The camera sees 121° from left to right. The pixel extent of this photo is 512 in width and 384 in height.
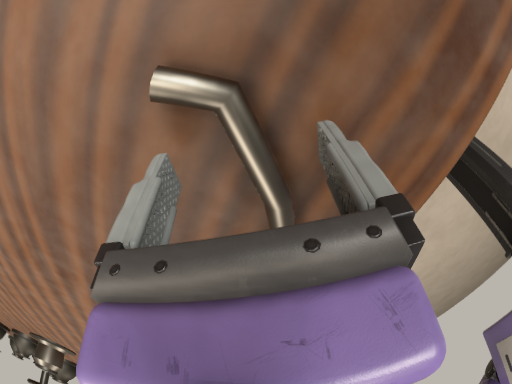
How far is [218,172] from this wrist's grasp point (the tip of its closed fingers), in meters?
0.04

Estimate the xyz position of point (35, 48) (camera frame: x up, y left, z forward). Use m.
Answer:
(0.106, 0.162, 0.103)

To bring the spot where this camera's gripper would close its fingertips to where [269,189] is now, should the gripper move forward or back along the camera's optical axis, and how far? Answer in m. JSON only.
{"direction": "forward", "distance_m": 0.021}

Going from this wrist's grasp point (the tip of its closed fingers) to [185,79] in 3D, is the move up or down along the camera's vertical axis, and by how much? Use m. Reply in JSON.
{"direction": "up", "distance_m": 0.040}

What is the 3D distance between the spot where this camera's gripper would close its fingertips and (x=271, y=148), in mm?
33

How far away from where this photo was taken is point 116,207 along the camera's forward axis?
203mm

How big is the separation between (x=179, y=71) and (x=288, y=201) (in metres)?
0.12

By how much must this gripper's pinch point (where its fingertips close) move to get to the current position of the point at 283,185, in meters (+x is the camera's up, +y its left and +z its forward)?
(-0.019, -0.028, 0.026)

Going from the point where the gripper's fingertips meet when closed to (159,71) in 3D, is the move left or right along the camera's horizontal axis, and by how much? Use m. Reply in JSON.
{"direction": "left", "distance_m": 0.047}

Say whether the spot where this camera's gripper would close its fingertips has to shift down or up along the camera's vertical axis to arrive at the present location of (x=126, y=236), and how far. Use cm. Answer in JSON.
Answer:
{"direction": "down", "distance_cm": 4.2}

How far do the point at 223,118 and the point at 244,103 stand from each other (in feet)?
0.05

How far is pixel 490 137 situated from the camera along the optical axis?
1.13 meters

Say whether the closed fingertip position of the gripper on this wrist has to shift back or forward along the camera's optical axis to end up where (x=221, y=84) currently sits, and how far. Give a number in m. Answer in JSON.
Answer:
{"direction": "back", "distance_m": 0.024}

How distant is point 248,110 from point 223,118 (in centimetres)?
1.6

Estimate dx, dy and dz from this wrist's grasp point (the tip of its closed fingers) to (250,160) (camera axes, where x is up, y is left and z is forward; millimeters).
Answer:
(-3, -4, 5)

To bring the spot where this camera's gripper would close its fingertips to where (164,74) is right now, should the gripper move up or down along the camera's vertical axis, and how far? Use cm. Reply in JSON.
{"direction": "up", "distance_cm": 4.3}

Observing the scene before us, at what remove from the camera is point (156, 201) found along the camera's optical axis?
120mm

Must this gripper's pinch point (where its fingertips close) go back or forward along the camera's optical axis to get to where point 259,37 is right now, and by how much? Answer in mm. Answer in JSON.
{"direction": "back", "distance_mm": 25}

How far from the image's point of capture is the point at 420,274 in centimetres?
222.1

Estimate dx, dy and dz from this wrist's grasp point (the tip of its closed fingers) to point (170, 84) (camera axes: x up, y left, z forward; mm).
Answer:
(37, 40, -30)
